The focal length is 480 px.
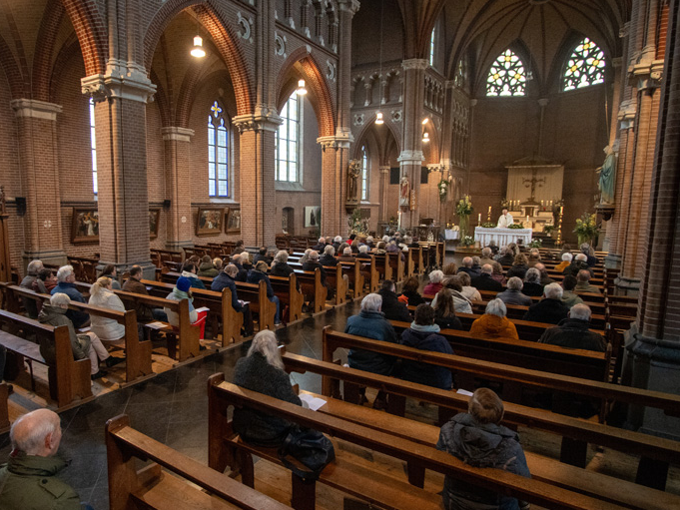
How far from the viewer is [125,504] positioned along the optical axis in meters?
2.66

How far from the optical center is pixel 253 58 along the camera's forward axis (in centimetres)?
1372

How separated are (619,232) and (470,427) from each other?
12486 millimetres

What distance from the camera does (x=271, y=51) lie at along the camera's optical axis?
46.2ft

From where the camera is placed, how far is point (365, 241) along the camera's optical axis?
649 inches

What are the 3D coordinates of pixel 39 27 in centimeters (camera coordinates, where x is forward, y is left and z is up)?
(1128, 757, 574)

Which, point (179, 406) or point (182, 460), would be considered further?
point (179, 406)

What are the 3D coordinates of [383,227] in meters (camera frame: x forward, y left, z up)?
(29.14, -2.50, 1.65)

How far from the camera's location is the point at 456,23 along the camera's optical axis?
27.2 meters

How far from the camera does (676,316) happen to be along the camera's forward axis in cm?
510

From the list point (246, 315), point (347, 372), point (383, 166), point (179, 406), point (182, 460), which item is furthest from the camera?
point (383, 166)

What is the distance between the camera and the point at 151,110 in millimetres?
15804

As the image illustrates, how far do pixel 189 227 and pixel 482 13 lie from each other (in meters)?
21.6

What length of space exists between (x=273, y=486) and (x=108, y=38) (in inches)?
369

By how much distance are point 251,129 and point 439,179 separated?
16.6 meters

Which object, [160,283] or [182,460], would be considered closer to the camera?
[182,460]

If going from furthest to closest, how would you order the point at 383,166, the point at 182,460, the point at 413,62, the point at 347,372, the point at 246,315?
the point at 383,166, the point at 413,62, the point at 246,315, the point at 347,372, the point at 182,460

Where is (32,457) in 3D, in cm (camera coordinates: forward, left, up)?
(192, 135, -89)

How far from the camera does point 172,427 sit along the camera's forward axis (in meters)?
4.64

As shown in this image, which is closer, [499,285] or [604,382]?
[604,382]

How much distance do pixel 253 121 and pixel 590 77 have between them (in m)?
25.3

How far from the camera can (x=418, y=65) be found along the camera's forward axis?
23.8 meters

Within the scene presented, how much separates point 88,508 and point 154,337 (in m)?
5.16
